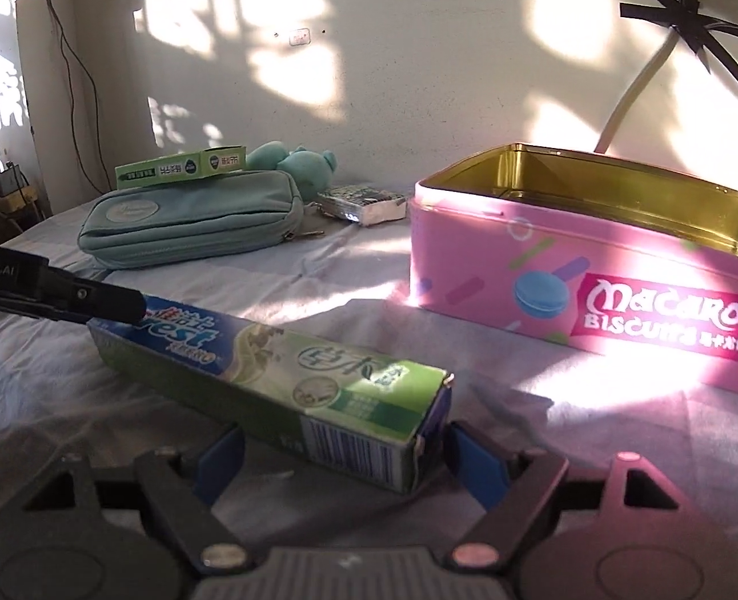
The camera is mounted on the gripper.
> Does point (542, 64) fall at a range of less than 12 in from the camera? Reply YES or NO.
NO.
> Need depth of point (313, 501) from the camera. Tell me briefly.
5.7 in from the camera.
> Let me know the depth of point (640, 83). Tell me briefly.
Depth: 14.9 in.
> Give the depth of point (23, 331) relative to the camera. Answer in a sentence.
It's about 10.6 in away.
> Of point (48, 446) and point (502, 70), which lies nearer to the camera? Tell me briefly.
Looks like point (48, 446).
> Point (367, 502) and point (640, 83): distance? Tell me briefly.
~20.4 in
